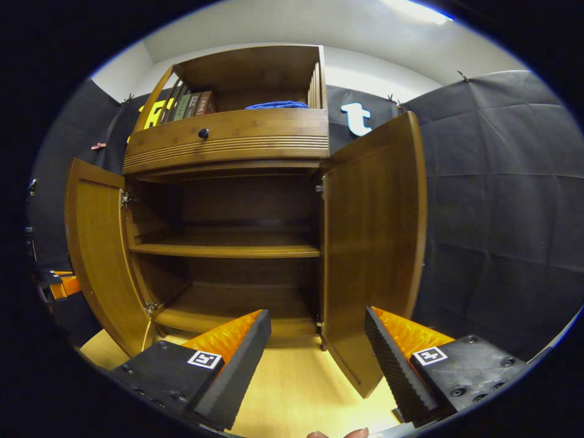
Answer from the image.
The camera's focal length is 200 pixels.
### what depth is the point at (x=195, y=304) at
0.613 metres

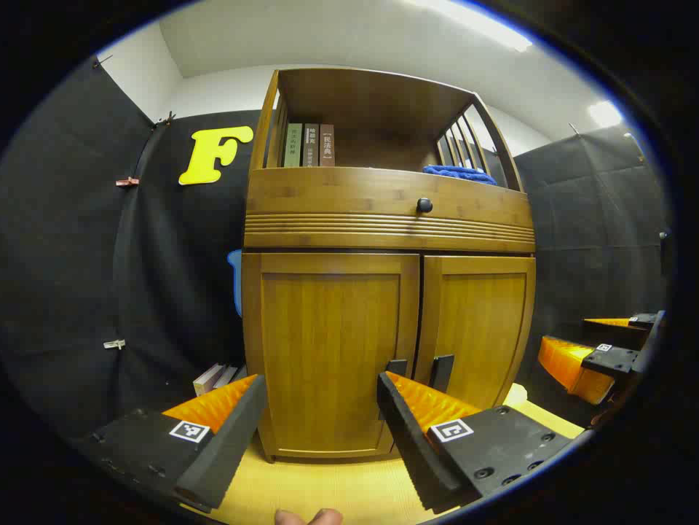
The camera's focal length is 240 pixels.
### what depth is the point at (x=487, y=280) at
0.384 metres

